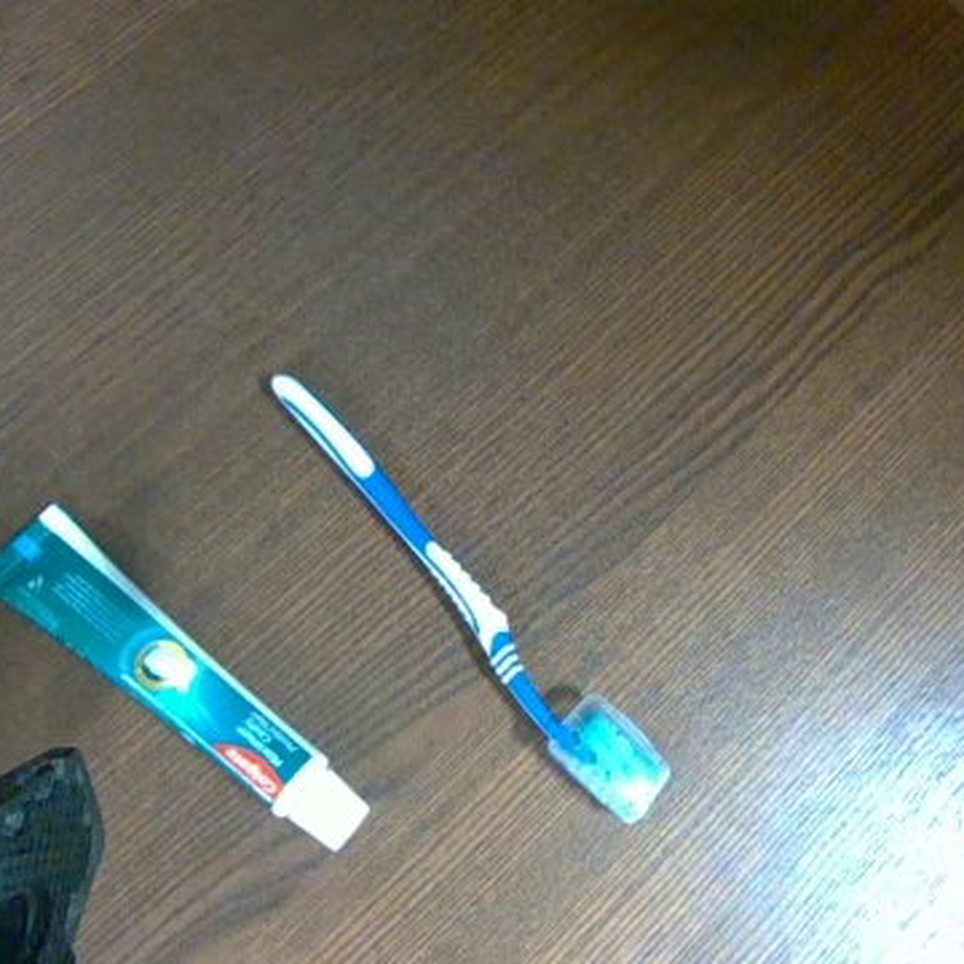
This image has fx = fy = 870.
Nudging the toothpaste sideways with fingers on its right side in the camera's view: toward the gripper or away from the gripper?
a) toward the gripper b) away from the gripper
b
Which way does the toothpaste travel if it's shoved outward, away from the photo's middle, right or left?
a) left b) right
a
